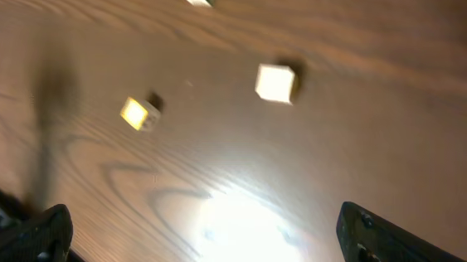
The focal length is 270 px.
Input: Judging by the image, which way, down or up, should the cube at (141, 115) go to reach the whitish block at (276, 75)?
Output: up
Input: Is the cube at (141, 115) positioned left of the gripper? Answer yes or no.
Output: Yes.
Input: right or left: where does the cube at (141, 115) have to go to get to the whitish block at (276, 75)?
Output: right
